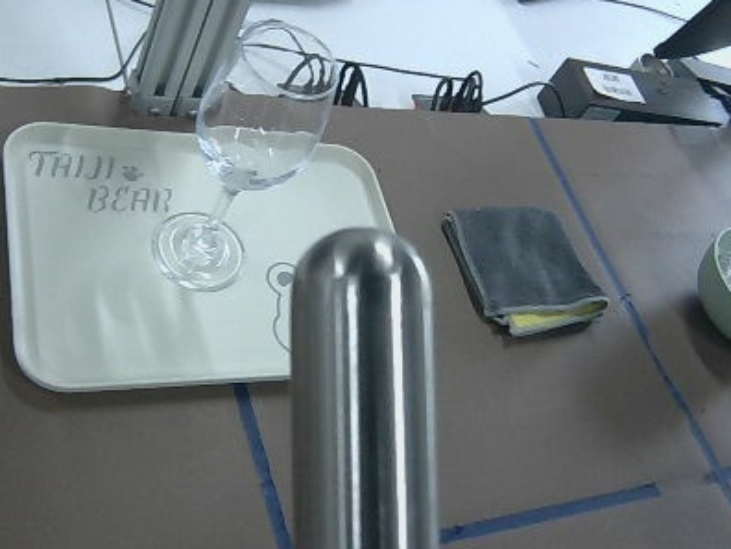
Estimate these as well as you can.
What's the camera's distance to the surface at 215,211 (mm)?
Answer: The depth is 617 mm.
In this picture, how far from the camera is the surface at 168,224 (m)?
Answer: Around 0.635 m.
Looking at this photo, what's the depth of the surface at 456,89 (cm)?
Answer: Depth: 100.8 cm.
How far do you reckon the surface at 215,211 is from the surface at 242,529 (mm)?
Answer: My estimate is 223 mm.
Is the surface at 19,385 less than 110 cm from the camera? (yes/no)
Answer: Yes
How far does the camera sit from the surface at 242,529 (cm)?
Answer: Roughly 53.1 cm from the viewpoint.
